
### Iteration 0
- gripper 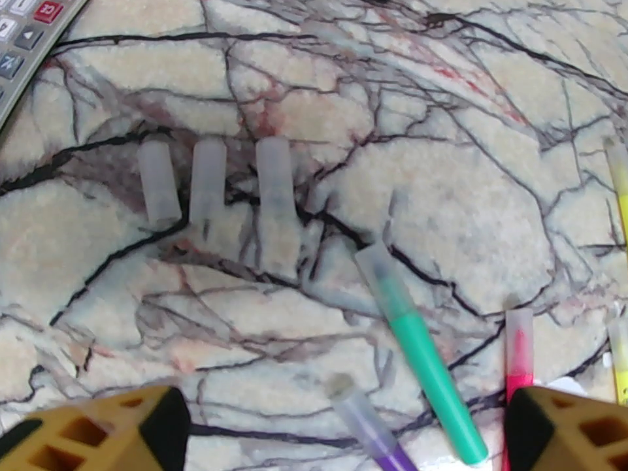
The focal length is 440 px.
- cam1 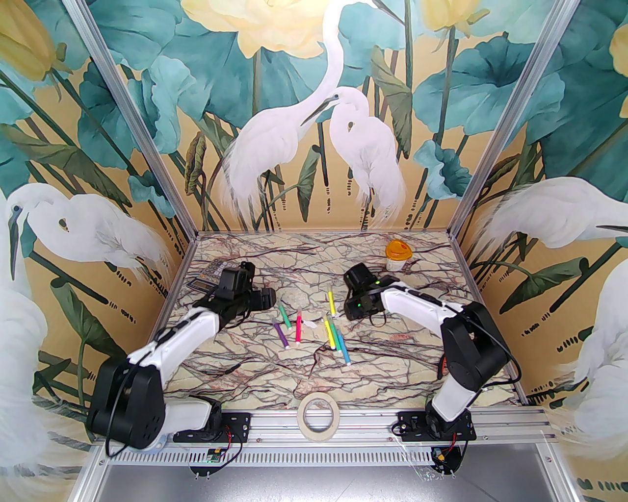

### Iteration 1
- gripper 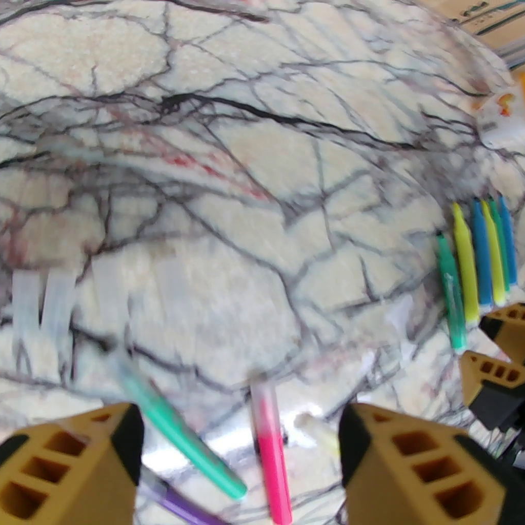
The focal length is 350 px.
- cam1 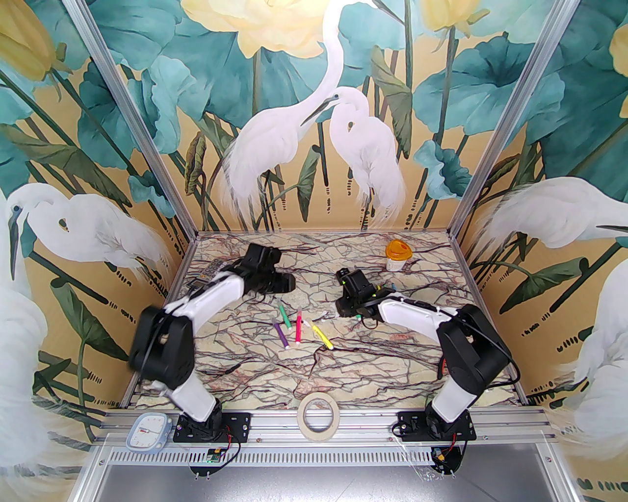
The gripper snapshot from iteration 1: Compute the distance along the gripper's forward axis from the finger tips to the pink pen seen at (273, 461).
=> 4.5cm
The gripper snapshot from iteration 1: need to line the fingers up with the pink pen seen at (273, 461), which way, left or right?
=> right
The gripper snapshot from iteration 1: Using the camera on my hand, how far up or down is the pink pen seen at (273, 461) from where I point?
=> down: 12.4cm
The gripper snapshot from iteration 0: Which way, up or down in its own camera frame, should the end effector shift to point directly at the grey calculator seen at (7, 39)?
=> up
